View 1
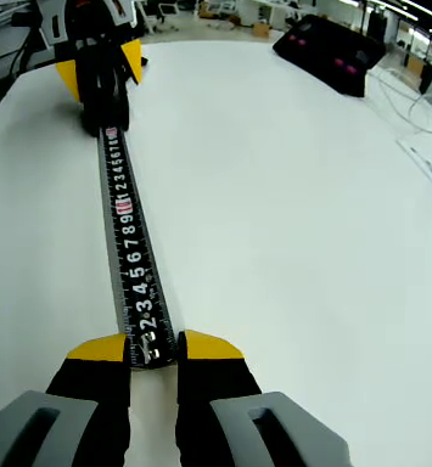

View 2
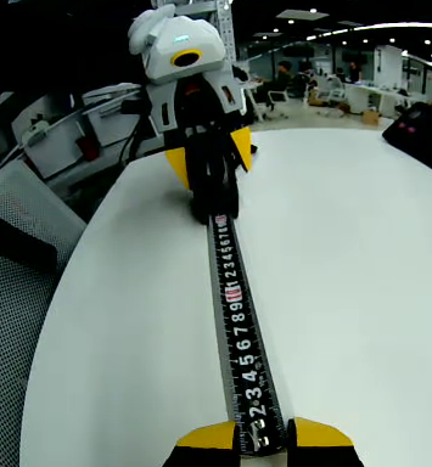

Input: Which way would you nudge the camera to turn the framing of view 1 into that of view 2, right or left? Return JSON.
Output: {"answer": "left"}
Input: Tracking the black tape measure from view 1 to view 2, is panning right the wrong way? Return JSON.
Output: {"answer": "no"}
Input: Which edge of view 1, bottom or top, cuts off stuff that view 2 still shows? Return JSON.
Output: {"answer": "top"}
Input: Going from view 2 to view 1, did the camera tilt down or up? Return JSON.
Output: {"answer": "down"}
